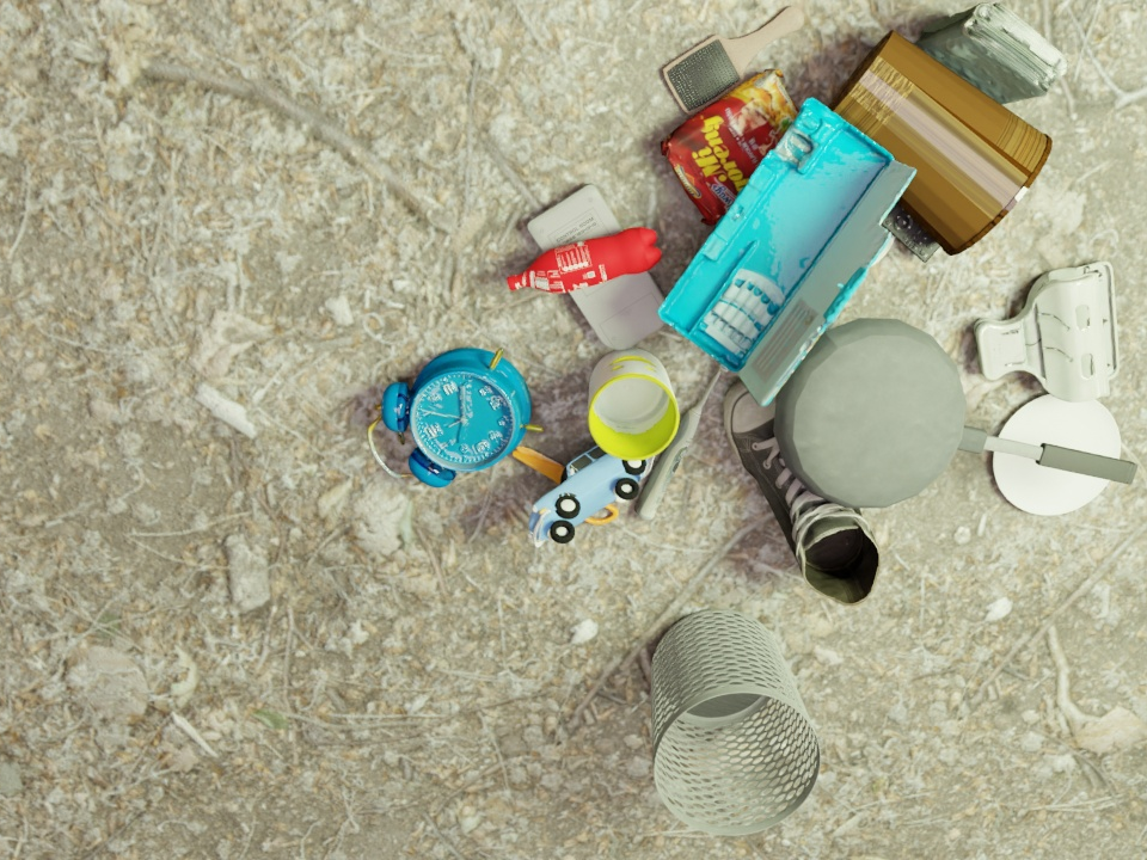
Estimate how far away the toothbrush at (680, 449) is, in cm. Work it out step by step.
Opposite edges: (716, 370), (639, 519)
Actual size across the line of sight ≈ 16.7 cm
Apparent size = √((716 − 639)² + (519 − 370)²) = 168 px
Focal length ≈ 1100 px
Depth = focal length × actual size / apparent size = 1100 × 16.7 / 168 = 109.3 cm
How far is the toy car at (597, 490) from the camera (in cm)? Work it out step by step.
Opposite edges: (537, 546), (631, 460)
Actual size across the line of sight ≈ 12.3 cm
Apparent size = √((631 − 537)² + (546 − 460)²) = 127 px
Depth = focal length × actual size / apparent size = 1100 × 12.3 / 127 = 106.5 cm
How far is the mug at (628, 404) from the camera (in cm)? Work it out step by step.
Opposite edges: (633, 348), (633, 461)
Actual size across the line of sight ≈ 10.6 cm
Apparent size = 461 − 348 = 113 px
Depth = focal length × actual size / apparent size = 1100 × 10.6 / 113 = 103.2 cm
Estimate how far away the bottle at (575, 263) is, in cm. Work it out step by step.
Opposite edges: (507, 284), (656, 245)
Actual size across the line of sight ≈ 14.0 cm
Apparent size = √((656 − 507)² + (284 − 245)²) = 154 px
Depth = focal length × actual size / apparent size = 1100 × 14.0 / 154 = 100.0 cm
